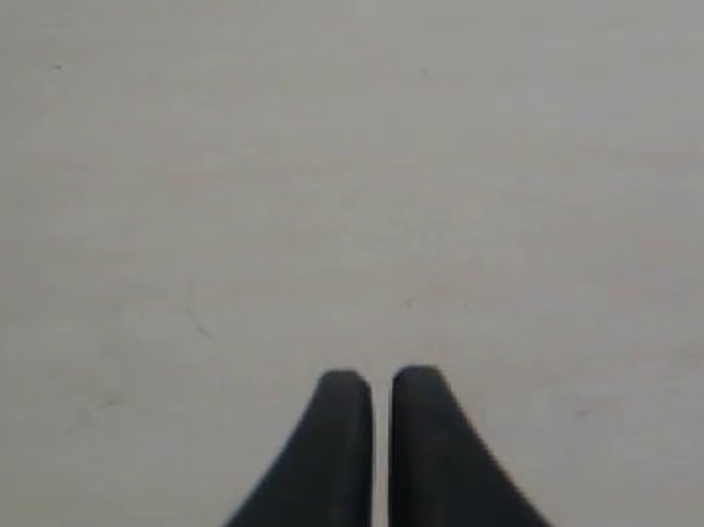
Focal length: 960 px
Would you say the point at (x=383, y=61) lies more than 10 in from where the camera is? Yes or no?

Yes

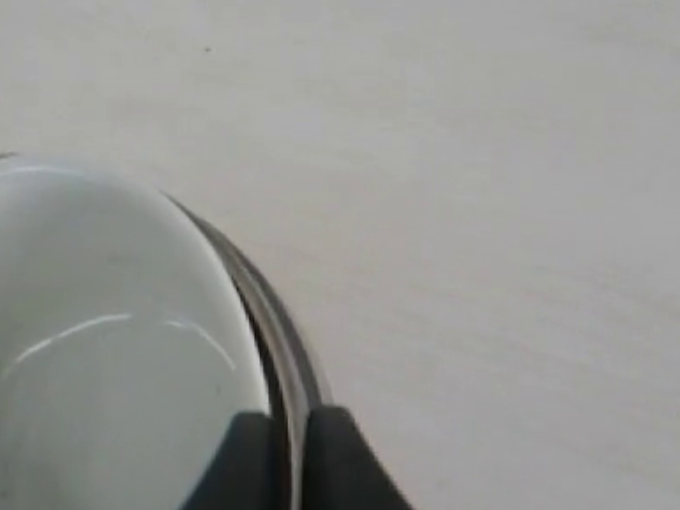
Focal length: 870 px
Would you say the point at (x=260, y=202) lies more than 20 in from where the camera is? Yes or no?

No

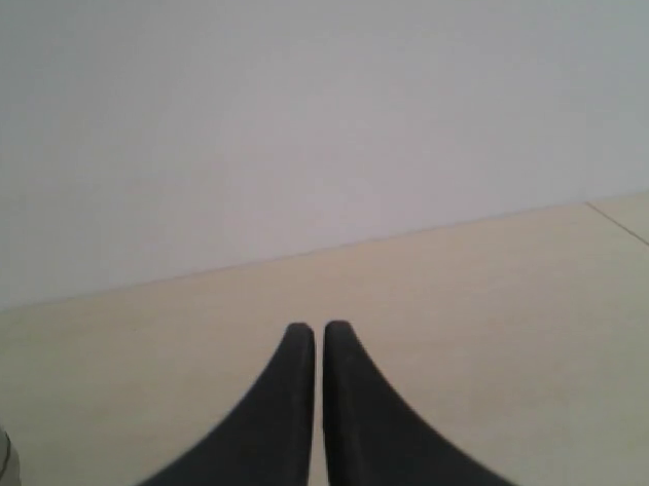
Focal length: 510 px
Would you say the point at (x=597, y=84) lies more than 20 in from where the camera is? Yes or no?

Yes

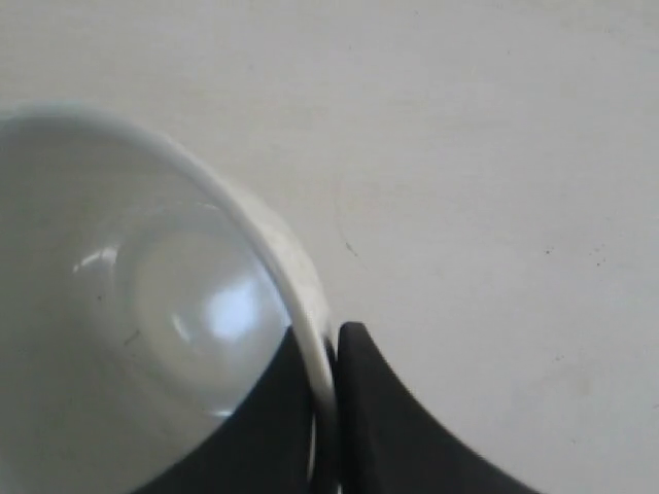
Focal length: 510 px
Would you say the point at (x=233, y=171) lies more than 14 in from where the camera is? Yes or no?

No

